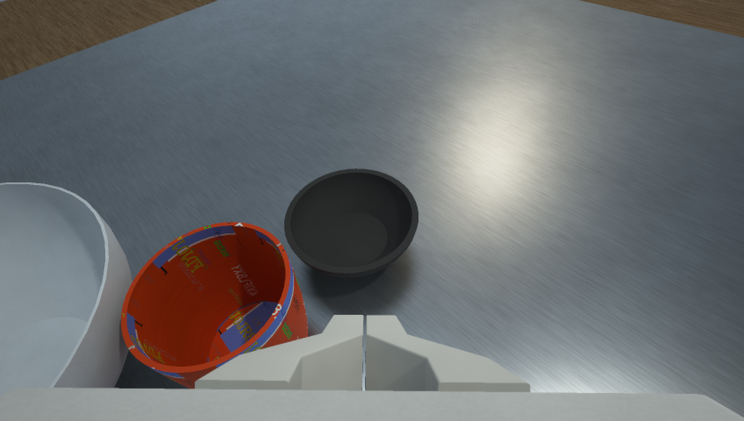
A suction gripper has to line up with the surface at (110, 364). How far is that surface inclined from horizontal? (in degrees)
73
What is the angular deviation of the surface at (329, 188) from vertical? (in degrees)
25
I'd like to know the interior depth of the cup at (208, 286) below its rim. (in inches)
2.8
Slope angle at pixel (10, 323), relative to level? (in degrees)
40
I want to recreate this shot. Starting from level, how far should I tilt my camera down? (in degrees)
50
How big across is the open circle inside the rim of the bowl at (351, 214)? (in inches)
3.1
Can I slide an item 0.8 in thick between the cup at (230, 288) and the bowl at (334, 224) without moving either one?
no
